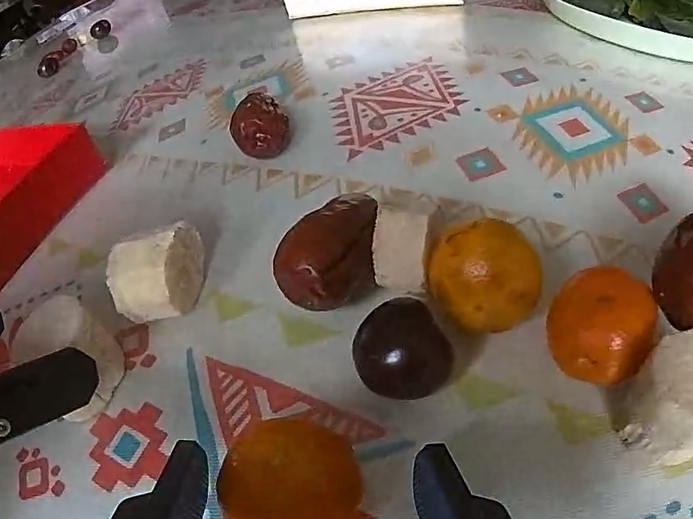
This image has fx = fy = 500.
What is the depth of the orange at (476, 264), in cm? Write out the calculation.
Real size ≈ 3.2 cm
Opposite edges: (447, 231), (525, 319)
Size in pixels = √((525 - 447)² + (319 - 231)²) = 118 px
Depth = focal length · real size / size in pixels = 500 · 3.2 / 118 = 13.6 cm
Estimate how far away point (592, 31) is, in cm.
24.4
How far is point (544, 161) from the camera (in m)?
0.186
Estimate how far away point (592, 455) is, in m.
0.115
